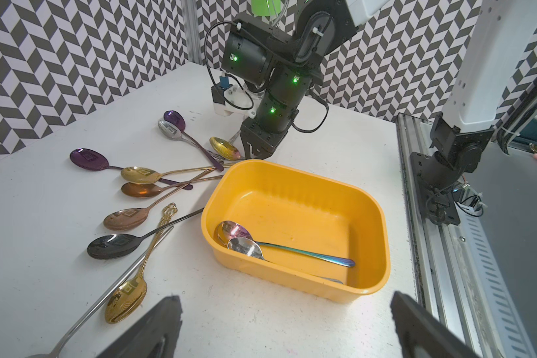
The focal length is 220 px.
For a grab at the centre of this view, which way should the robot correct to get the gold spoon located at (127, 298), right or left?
Left.
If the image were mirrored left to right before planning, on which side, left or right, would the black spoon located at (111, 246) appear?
Right.
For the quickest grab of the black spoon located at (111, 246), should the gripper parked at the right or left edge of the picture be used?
Left.
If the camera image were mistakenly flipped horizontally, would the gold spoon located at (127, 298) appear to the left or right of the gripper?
Right.
